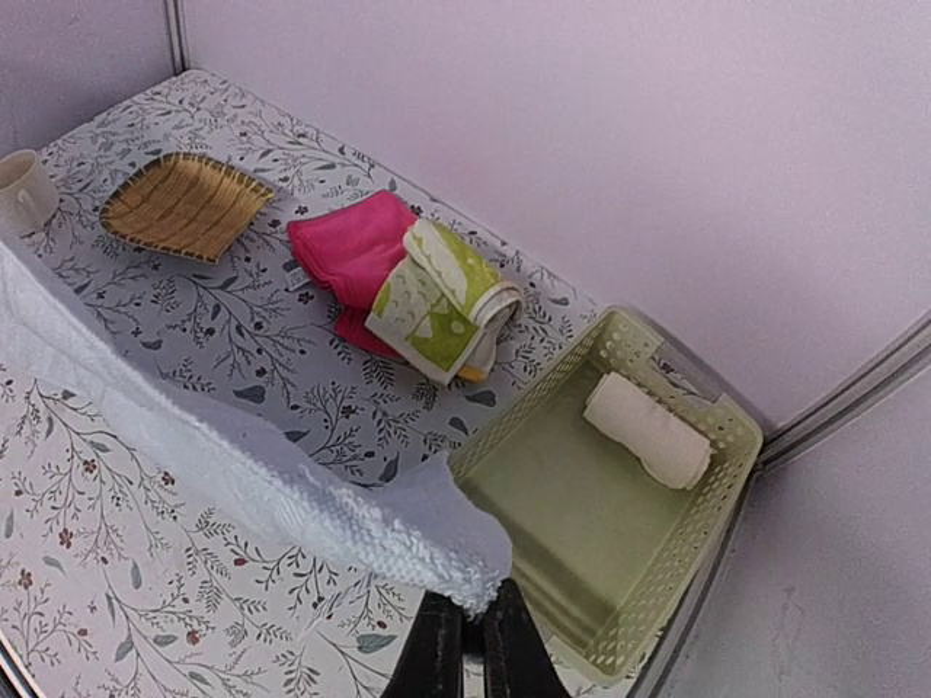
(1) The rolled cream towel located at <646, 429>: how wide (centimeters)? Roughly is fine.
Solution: 5 centimeters
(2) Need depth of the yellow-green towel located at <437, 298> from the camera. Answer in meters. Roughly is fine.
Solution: 0.49 meters
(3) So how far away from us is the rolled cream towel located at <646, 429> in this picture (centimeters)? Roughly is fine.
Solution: 44 centimeters
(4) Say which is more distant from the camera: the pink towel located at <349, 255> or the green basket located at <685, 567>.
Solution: the pink towel
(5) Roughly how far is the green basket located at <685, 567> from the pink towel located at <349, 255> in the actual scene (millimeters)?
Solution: 449 millimeters
